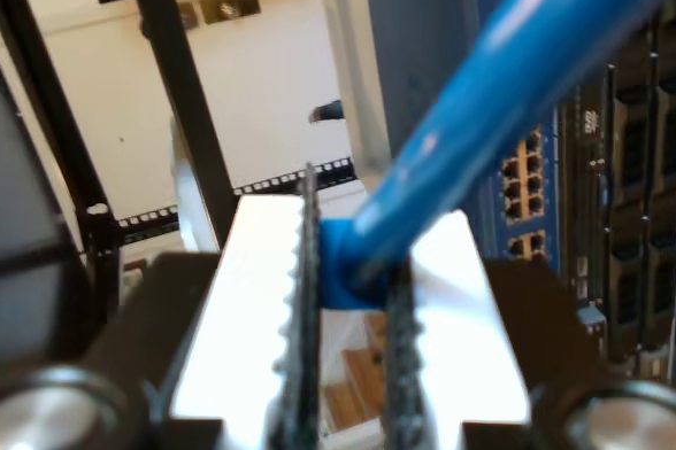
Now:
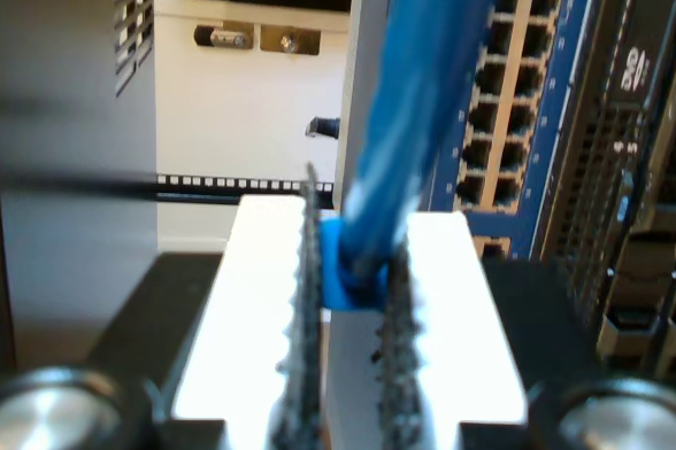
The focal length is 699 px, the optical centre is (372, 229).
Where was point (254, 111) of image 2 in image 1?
[219, 85]
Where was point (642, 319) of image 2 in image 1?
[631, 249]
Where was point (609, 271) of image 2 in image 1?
[606, 229]
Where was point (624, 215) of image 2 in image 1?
[607, 200]
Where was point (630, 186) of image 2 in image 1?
[605, 182]
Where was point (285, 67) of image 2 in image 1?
[234, 34]
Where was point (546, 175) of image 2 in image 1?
[555, 189]
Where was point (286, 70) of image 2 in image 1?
[236, 37]
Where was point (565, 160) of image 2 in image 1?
[564, 179]
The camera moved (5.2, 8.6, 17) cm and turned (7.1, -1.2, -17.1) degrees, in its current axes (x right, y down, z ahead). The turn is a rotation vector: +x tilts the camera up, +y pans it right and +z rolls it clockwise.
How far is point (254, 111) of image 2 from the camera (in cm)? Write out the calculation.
In image 1: (219, 85)
Lens distortion: small
Corrected for the turn = (219, 85) rotated by (-7.1, 1.2, 17.1) degrees = (272, 137)
Disparity in y = 137 - 111 = 26 px
Pixels from centre = 137 - 229 = -92 px
Depth = (focal length · move down - pixels from centre · move ahead) / disparity = (699 · 8.6 - (-92) · 17) / 26 = (6011.4 - (-1564)) / 26 = 7575.4 / 26 = 291.4 cm
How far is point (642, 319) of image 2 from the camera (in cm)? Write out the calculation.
In image 1: (631, 249)
Lens distortion: small
Corrected for the turn = (631, 249) rotated by (-7.1, 1.2, 17.1) degrees = (622, 416)
Disparity in y = 416 - 319 = 97 px
Pixels from centre = 416 - 229 = 187 px
Depth = (focal length · move down - pixels from centre · move ahead) / disparity = (699 · 8.6 - 187 · 17) / 97 = (6011.4 - 3179) / 97 = 2832.4 / 97 = 29.2 cm
